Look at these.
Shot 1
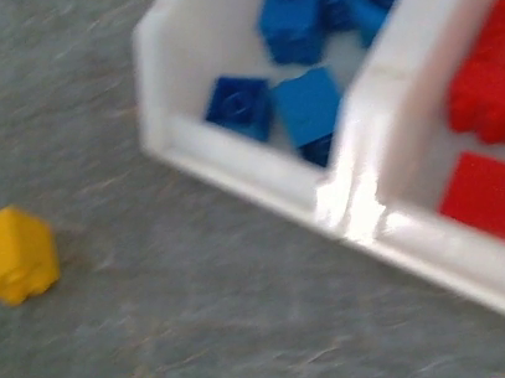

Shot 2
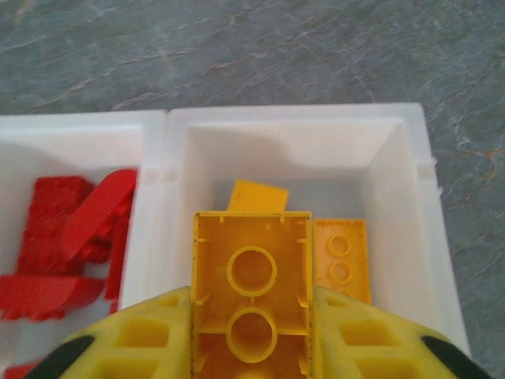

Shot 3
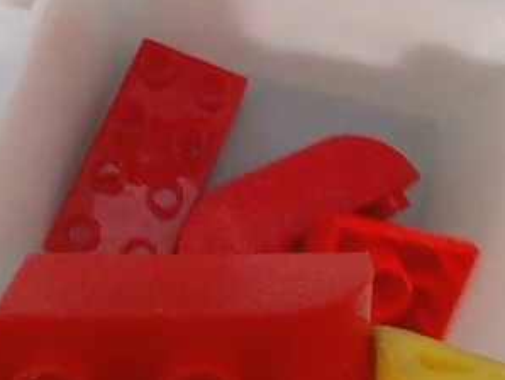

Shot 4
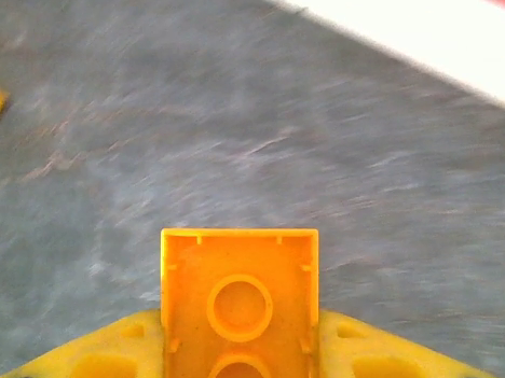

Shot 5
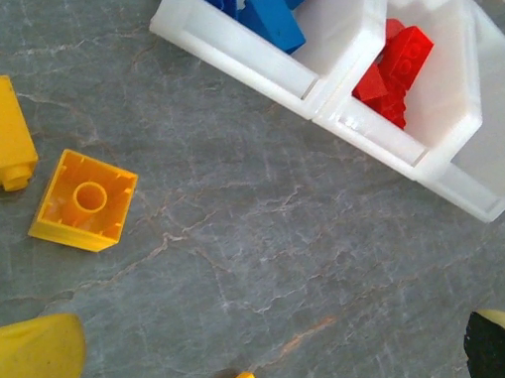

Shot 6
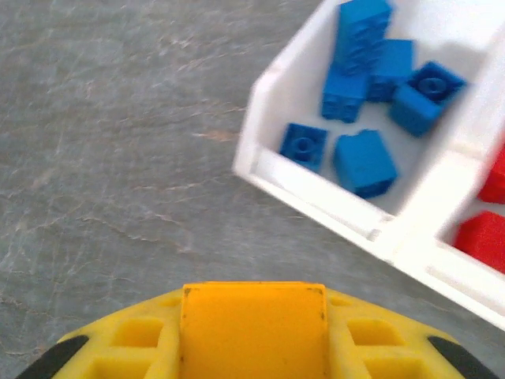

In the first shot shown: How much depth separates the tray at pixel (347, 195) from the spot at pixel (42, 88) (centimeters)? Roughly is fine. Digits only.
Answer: 16
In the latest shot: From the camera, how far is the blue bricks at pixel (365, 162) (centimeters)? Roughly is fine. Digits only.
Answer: 21
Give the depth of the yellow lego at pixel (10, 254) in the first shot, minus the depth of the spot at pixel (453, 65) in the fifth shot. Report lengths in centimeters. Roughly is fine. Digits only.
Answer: -6
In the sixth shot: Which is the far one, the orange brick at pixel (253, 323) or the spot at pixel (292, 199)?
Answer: spot at pixel (292, 199)
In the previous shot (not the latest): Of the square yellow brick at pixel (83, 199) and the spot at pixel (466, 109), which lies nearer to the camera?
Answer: square yellow brick at pixel (83, 199)
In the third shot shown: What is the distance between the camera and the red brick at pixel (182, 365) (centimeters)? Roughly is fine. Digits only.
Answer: 8
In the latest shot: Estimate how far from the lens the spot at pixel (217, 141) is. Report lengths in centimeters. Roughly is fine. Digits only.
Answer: 27
